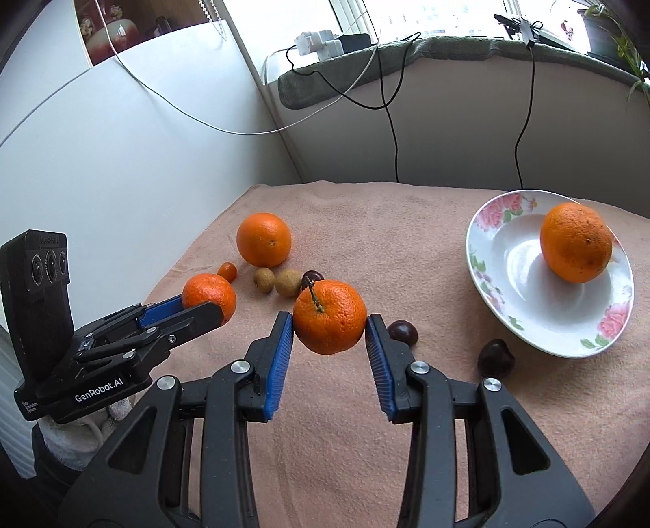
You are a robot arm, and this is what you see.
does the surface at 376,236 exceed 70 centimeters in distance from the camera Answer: No.
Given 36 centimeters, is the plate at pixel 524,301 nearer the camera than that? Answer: Yes.
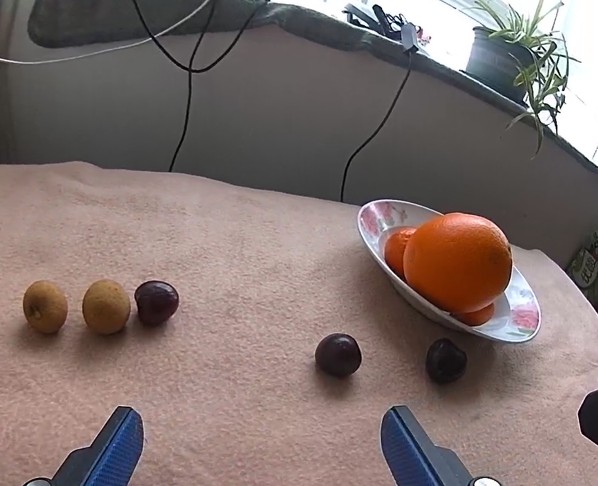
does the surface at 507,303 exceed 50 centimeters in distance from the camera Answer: No.
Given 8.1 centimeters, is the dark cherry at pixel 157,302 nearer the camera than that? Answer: No.
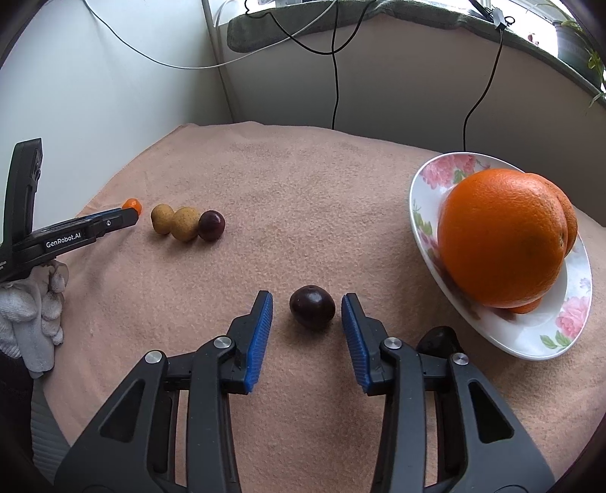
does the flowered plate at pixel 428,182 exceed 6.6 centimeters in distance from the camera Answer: Yes.
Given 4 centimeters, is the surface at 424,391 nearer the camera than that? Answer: No.
